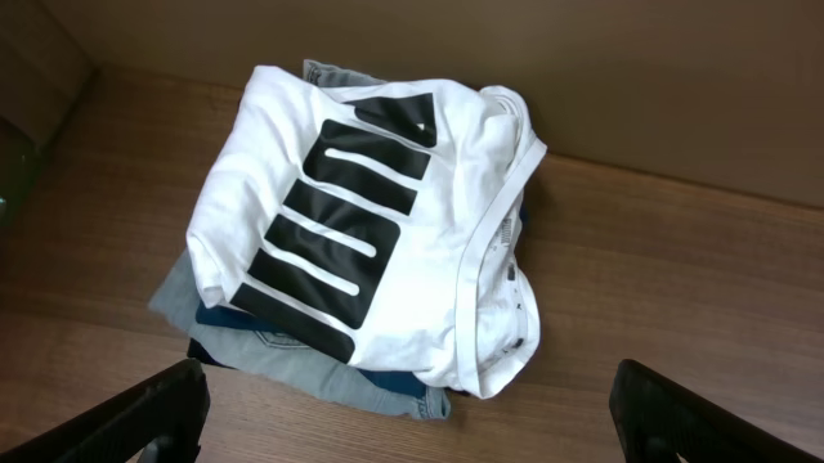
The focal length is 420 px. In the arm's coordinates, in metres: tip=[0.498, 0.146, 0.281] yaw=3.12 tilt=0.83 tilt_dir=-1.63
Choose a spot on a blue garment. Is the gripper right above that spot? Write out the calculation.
Blue garment: at (399, 381)
Spot straight below the gripper: (398, 392)
Error right in the picture ≈ 0.001 m
Error up in the picture ≈ 0.007 m
Picture right, in the arm's axes = (cos(yaw), sin(yaw)) = (cos(3.12), sin(3.12)) = (-1.000, 0.022)
Picture up, in the arm's axes = (-sin(yaw), cos(yaw)) = (-0.022, -1.000)
Move = error right × picture right + error up × picture up = 0.001 × (-1.000, 0.022) + 0.007 × (-0.022, -1.000) = (-0.001, -0.007) m
Target = tip + move = (0.498, 0.146) + (-0.001, -0.007) = (0.497, 0.139) m
Distance to move = √((-0.001)² + (-0.007)²) = 0.007 m
Lined up (within 0.02 m)? 0.007 < 0.02, so yes
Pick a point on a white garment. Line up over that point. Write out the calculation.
White garment: at (430, 166)
Spot straight below the gripper: (398, 392)
Error right in the picture ≈ 0.020 m
Error up in the picture ≈ 0.150 m
Picture right, in the arm's axes = (cos(yaw), sin(yaw)) = (cos(3.12), sin(3.12)) = (-1.000, 0.022)
Picture up, in the arm's axes = (-sin(yaw), cos(yaw)) = (-0.022, -1.000)
Move = error right × picture right + error up × picture up = 0.020 × (-1.000, 0.022) + 0.150 × (-0.022, -1.000) = (-0.023, -0.150) m
Target = tip + move = (0.498, 0.146) + (-0.023, -0.150) = (0.475, -0.004) m
Distance to move = √((-0.023)² + (-0.150)²) = 0.152 m
Lined up before moving (within 0.02 m)? 0.152 ≥ 0.02, so no
